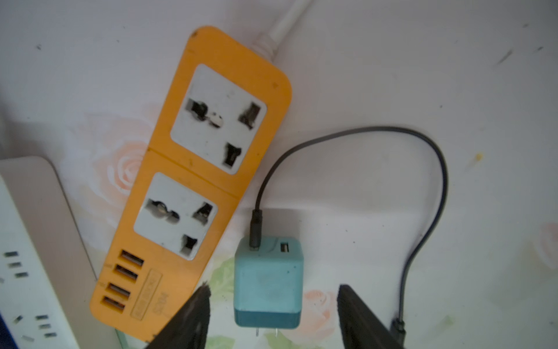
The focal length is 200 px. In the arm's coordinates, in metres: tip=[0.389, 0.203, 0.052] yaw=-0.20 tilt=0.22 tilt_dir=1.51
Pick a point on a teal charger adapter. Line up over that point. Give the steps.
Teal charger adapter: pixel (268, 283)
Where the gripper would land: (276, 273)
Gap right in the image ≈ -0.005 m
Gap up in the image ≈ -0.006 m
Image right, in the arm's axes = (cos(yaw), sin(yaw)) = (cos(-0.20), sin(-0.20)) = (0.980, -0.199)
Image up, in the arm's axes = (-sin(yaw), cos(yaw)) = (0.199, 0.980)
Move = gap right * image right + gap up * image up = -0.005 * (0.980, -0.199) + (-0.006) * (0.199, 0.980) = (-0.006, -0.005) m
Target = tip + move = (0.389, 0.203) + (-0.006, -0.005) = (0.383, 0.198) m
Length of the move = sqrt((-0.006)^2 + (-0.005)^2) = 0.008 m
Lined up before the move (within 0.02 m)? 0.008 < 0.02, so yes
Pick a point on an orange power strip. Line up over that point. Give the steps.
Orange power strip: pixel (193, 169)
Where the gripper would land: (276, 273)
Gap right in the image ≈ -0.041 m
Gap up in the image ≈ 0.054 m
Image right, in the arm's axes = (cos(yaw), sin(yaw)) = (cos(-0.20), sin(-0.20)) = (0.980, -0.199)
Image up, in the arm's axes = (-sin(yaw), cos(yaw)) = (0.199, 0.980)
Move = gap right * image right + gap up * image up = -0.041 * (0.980, -0.199) + 0.054 * (0.199, 0.980) = (-0.029, 0.061) m
Target = tip + move = (0.389, 0.203) + (-0.029, 0.061) = (0.360, 0.264) m
Length of the move = sqrt((-0.029)^2 + 0.061^2) = 0.068 m
Lined up before the move (within 0.02 m)? 0.068 >= 0.02, so no
